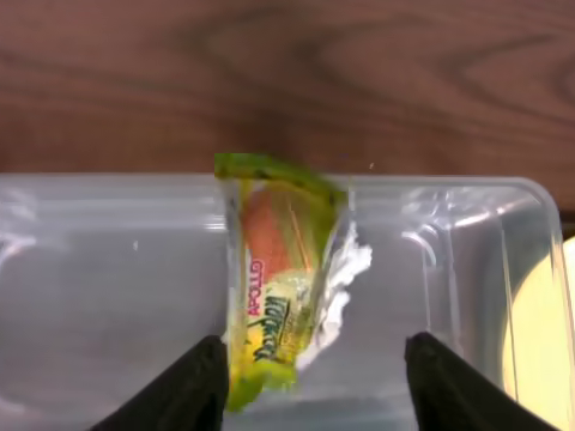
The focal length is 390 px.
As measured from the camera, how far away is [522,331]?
0.854ft

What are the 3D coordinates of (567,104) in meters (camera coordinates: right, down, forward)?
(0.223, -0.088, 0.293)

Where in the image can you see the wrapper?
(276, 281)

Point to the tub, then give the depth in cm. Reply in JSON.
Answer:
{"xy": [48, 301], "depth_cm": 25.0}

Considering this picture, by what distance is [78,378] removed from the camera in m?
0.24

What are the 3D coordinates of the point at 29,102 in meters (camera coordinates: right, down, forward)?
(-0.171, -0.075, 0.268)

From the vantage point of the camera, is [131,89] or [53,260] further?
[131,89]

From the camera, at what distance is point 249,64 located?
11.10 inches

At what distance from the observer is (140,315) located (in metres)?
0.25

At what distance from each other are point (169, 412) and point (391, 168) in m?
0.24

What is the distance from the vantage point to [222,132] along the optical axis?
0.897 feet

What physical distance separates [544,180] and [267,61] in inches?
8.89

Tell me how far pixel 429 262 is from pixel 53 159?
259mm

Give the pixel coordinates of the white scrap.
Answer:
[343,278]

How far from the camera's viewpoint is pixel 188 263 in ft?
0.84

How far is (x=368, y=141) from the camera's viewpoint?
27.9cm

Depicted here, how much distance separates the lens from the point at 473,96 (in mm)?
289

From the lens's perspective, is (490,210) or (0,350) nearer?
(0,350)

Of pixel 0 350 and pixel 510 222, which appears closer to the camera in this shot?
pixel 0 350

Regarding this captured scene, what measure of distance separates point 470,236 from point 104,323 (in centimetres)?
25.2
